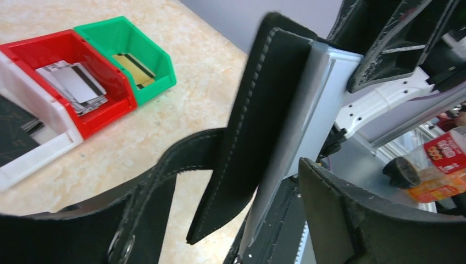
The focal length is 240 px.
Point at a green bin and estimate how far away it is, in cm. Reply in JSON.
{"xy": [114, 36], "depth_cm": 52.4}
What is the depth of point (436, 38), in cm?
18.8
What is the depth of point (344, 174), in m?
0.709
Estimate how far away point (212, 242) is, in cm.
42.9
